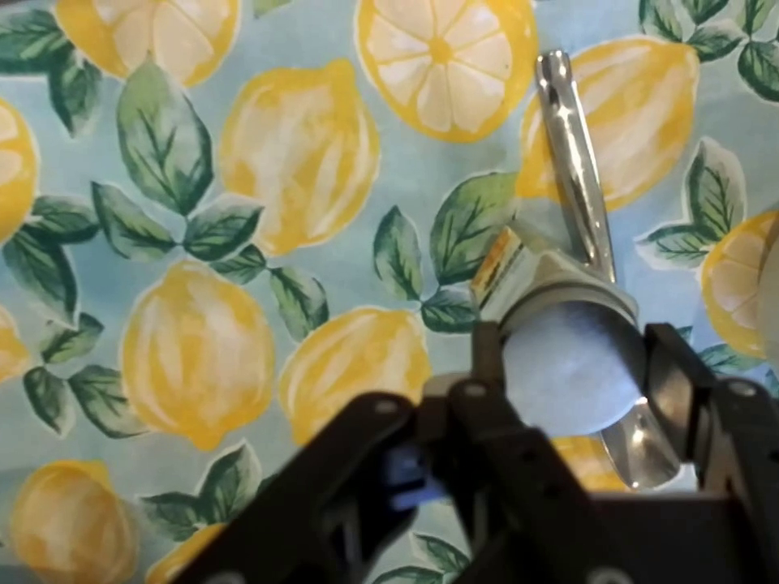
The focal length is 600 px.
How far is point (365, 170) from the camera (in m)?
0.260
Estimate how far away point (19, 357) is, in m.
0.273
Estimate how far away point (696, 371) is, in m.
0.136
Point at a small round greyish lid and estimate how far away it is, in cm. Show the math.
Pixel: (572, 354)
Edges: (569, 302), (581, 434)
Apparent size = √((581 - 569)² + (434 - 302)²) = 133 px
Physical size ≈ 3.9 cm
Distance = focal length · physical size / apparent size = 600 · 3.9 / 133 = 17.6 cm
